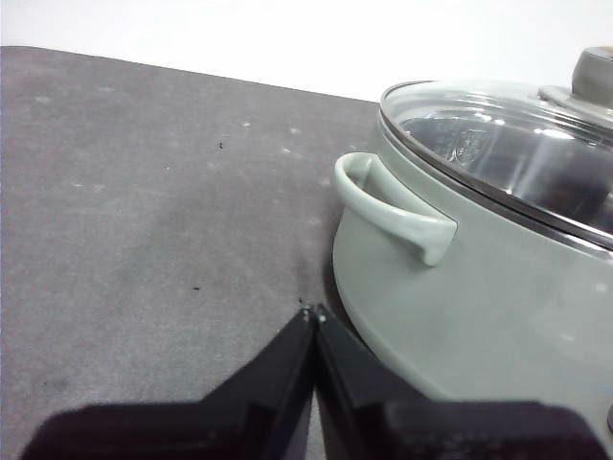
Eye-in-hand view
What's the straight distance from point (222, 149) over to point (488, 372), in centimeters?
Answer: about 38.5 cm
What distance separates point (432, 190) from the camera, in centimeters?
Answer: about 20.6 cm
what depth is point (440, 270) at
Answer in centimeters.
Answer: about 21.0 cm
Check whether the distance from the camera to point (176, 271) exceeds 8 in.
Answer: yes
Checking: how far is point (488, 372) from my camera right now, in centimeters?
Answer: about 20.9 cm
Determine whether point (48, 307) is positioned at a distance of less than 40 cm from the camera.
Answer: yes
